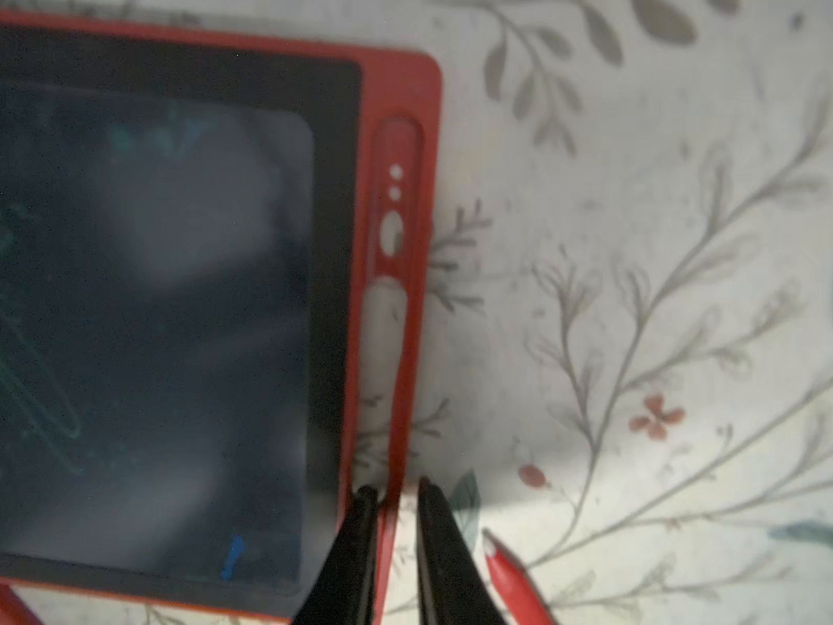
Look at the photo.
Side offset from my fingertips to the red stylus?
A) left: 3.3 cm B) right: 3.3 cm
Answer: B
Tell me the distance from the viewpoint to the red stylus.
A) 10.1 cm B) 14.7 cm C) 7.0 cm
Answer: A
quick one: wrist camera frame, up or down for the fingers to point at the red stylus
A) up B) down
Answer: B
